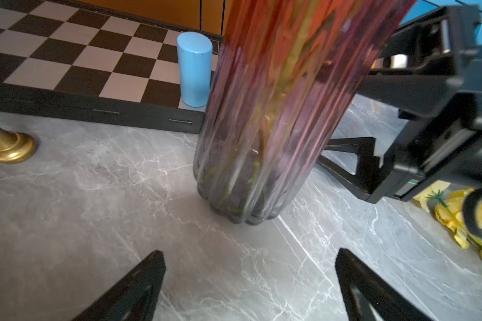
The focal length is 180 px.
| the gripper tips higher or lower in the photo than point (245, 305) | Higher. |
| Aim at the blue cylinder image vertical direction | Up. |
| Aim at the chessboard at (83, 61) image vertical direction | Up. |
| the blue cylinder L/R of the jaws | Left. |
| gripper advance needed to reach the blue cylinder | 0.11 metres. |
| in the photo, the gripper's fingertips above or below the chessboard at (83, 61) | Below. |
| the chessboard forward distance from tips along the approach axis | 0.15 metres. |
